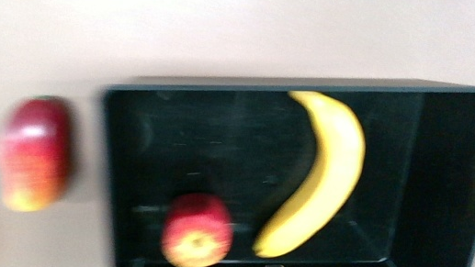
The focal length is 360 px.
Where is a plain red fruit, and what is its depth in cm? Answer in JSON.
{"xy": [33, 139], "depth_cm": 31.6}
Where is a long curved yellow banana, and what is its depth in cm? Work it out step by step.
Position in the image: (327, 186)
Edge pixels: (298, 245), (333, 98)
Size in the image = √((333 - 298)² + (245 - 98)²) = 151 px
Real size ≈ 16.1 cm
Distance from the camera = focal length × real size / size in the image = 360 × 16.1 / 151 = 38.4 cm
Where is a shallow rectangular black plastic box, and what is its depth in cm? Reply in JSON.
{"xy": [389, 262], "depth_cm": 40.9}
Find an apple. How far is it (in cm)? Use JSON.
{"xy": [197, 235], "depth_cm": 34.3}
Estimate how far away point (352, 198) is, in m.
0.39
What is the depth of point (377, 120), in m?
0.36
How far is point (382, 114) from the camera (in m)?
0.36
